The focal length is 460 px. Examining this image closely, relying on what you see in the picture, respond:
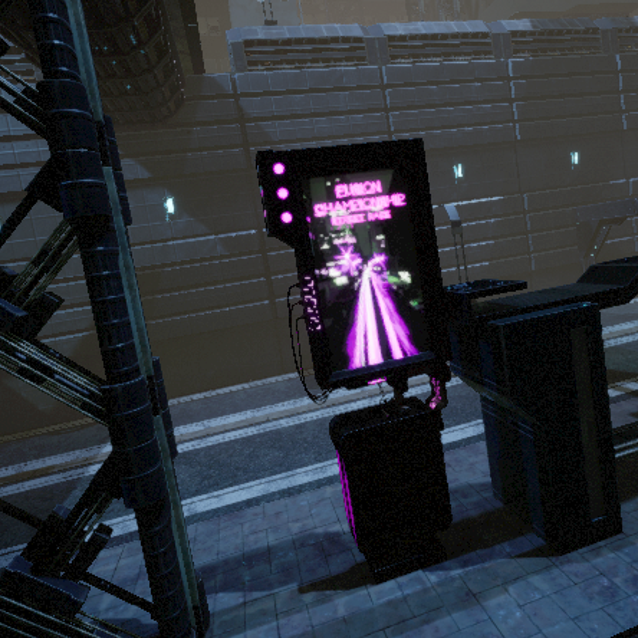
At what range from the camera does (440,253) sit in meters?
19.6

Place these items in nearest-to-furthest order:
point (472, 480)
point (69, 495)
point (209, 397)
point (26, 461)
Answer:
point (472, 480) → point (69, 495) → point (26, 461) → point (209, 397)

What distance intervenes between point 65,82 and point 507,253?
63.0 ft

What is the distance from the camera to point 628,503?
282 inches

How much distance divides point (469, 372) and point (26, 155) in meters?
16.9

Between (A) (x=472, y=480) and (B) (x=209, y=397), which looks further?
(B) (x=209, y=397)

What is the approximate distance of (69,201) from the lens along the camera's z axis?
4614 mm

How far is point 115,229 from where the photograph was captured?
203 inches

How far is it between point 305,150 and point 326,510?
6398 mm

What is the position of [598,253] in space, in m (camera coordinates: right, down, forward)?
(12.96, -3.04, 20.01)

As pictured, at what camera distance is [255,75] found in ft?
57.2

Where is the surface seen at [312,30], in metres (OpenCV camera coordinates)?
(-0.23, -11.93, 18.33)

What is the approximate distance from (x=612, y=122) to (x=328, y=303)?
72.0 feet

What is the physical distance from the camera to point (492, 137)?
63.6 feet

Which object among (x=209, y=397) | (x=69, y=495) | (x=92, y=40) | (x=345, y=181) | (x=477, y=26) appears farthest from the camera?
(x=477, y=26)

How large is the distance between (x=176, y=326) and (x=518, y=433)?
555 inches

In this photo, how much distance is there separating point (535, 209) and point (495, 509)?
16.5 m

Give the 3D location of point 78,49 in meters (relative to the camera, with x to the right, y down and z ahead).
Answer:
(-2.48, -2.81, 4.85)

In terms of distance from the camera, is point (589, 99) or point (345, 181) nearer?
point (345, 181)

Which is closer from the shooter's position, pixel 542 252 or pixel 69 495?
pixel 69 495

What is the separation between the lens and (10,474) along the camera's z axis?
44.7 ft

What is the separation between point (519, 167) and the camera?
2001 cm

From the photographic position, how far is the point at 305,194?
604 centimetres
